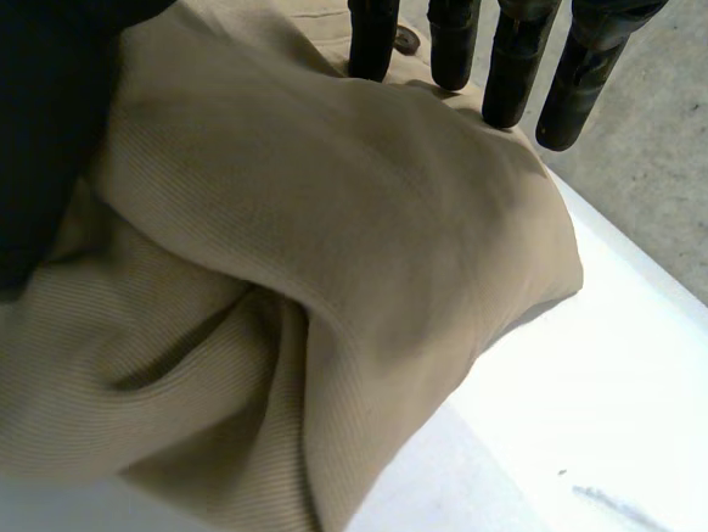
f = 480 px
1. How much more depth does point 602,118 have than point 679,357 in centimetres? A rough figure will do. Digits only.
28
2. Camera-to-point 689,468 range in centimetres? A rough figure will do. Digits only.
20
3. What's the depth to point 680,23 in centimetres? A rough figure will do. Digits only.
53
